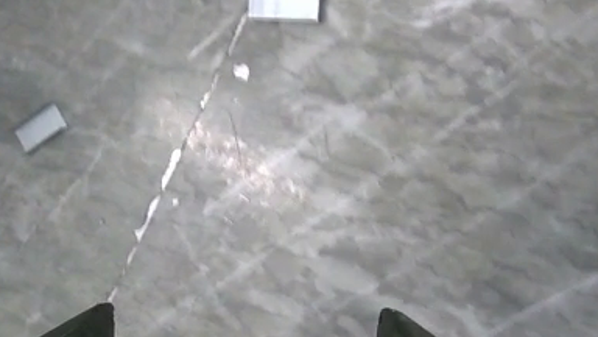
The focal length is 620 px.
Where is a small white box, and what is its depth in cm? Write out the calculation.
Pixel: (273, 0)
Edge pixels: (250, 0), (320, 3)
Span in the image = √((320 - 250)² + (3 - 0)²) = 70 px
Actual span ≈ 2.6 cm
Distance from the camera = focal length · actual span / span in the image = 620 · 2.6 / 70 = 23.0 cm
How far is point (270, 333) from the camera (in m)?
0.266
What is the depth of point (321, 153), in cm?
23.8
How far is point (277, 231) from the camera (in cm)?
25.2
